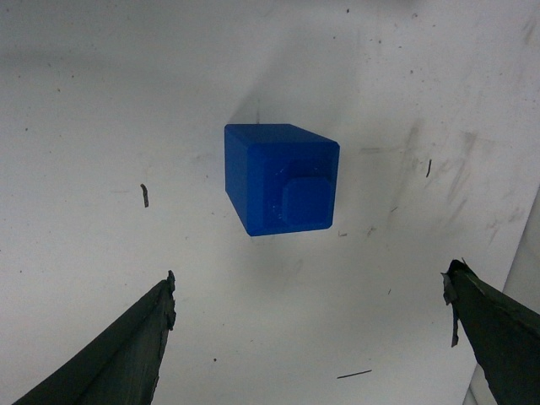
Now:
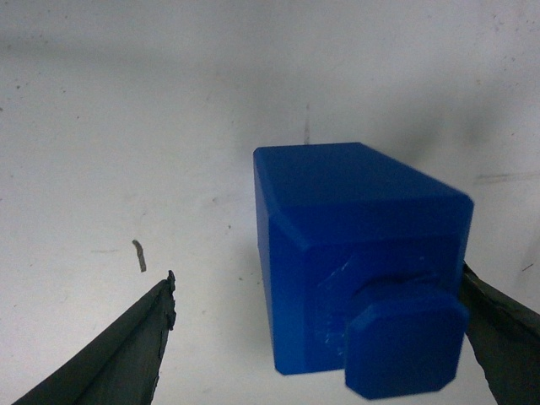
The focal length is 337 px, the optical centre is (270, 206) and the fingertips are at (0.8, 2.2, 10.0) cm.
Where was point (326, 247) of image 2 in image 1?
[272, 162]
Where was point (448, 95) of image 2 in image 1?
[341, 98]
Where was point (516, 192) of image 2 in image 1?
[384, 160]
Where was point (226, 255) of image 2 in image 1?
[204, 196]
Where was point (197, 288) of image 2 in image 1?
[184, 220]
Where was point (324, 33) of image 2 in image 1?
[269, 57]
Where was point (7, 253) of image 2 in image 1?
[49, 191]
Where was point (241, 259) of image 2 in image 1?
[214, 199]
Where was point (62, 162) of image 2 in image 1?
[96, 128]
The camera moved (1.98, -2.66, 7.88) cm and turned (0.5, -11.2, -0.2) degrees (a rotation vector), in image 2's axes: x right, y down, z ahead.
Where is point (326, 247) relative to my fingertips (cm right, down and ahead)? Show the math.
Match in image 1: (272, 162)
Lens distortion: small
Without the rotation = (272, 162) rotated by (-0.5, 11.2, 0.2) degrees = (339, 164)
Disparity in y = 164 - 247 = -83 px
Pixels from centre = 164 - 206 = -42 px
Depth = (focal length * move down - pixels from centre * move ahead) / disparity = (337 * (-2.66) - (-42) * 7.88) / (-83) = (-896.42 - (-330.96)) / (-83) = -565.46 / (-83) = 6.8 cm
Right of the camera = (x - centre x) * depth / focal length = (326 - 270) * 6.8 / 337 = 1.1 cm
Down from the camera = (y - centre y) * depth / focal length = (247 - 206) * 6.8 / 337 = 0.8 cm
Offset = (right, down, depth) - fingertips = (1.1, 0.8, 6.8) - (0.8, 2.2, 10.0) = (0.3, -1.4, -3.2) cm
Between the fingers? no
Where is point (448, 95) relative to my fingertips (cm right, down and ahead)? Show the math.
Match in image 1: (341, 98)
Lens distortion: small
Without the rotation = (341, 98) rotated by (-0.5, 11.2, 0.2) degrees = (414, 95)
Disparity in x = 414 - 448 = -34 px
Pixels from centre = 414 - 270 = 144 px
Depth = (focal length * move right - pixels from centre * move ahead) / disparity = (337 * 1.98 - 144 * 7.88) / (-34) = (667.26 - 1134.72) / (-34) = -467.46 / (-34) = 13.7 cm
Right of the camera = (x - centre x) * depth / focal length = (448 - 270) * 13.7 / 337 = 7.2 cm
Down from the camera = (y - centre y) * depth / focal length = (95 - 206) * 13.7 / 337 = -4.5 cm
Offset = (right, down, depth) - fingertips = (7.2, -4.5, 13.7) - (0.8, 2.2, 10.0) = (6.4, -6.7, 3.7) cm
Between the fingers? no
